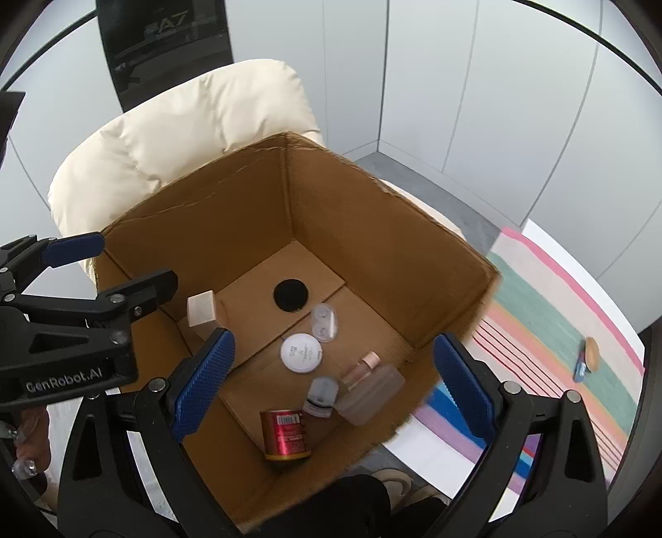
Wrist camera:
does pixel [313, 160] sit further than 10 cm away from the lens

Yes

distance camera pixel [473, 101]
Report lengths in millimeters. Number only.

774

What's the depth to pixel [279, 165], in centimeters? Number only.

32.4

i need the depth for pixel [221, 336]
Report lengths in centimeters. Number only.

9.9

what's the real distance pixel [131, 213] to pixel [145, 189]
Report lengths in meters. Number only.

0.164

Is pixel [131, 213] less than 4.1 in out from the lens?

No

